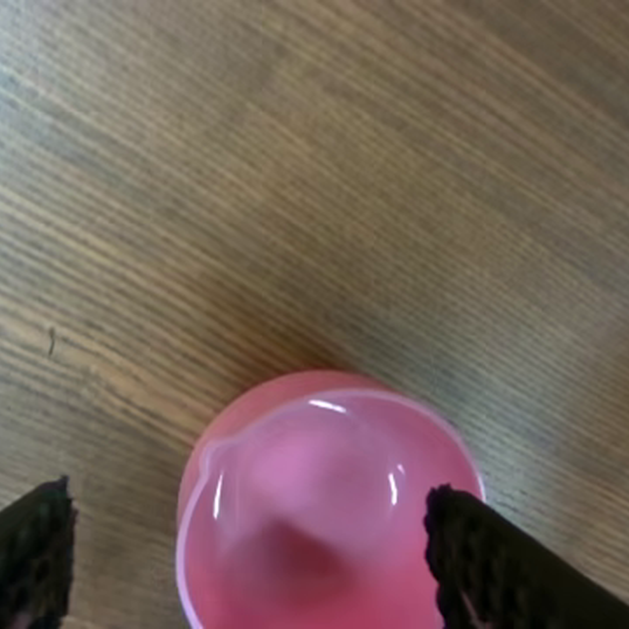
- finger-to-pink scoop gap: 62 millimetres.
